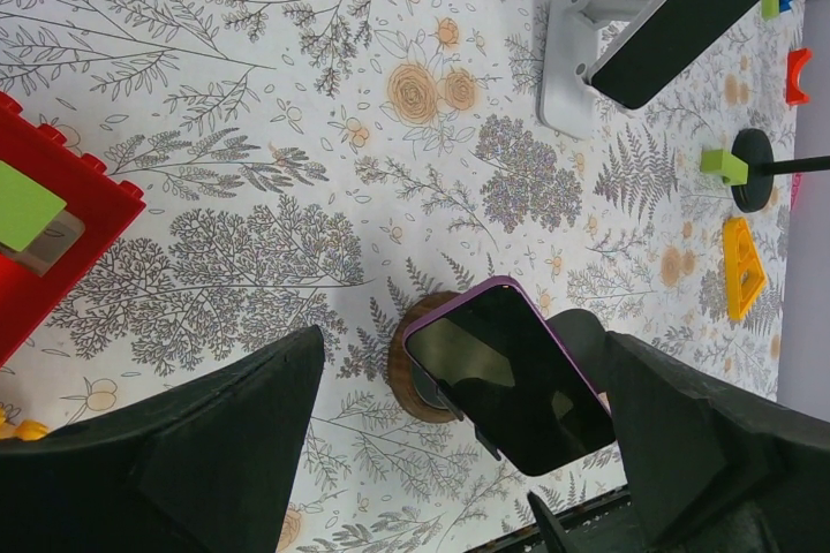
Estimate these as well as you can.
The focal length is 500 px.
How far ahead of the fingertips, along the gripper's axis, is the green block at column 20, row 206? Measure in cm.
About 6.0 cm.
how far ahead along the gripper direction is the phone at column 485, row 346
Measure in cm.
About 6.1 cm.
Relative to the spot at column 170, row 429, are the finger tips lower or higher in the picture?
Higher.
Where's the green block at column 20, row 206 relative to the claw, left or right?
Left.
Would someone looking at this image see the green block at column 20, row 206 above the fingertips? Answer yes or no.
Yes.
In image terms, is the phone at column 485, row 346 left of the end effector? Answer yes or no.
No.
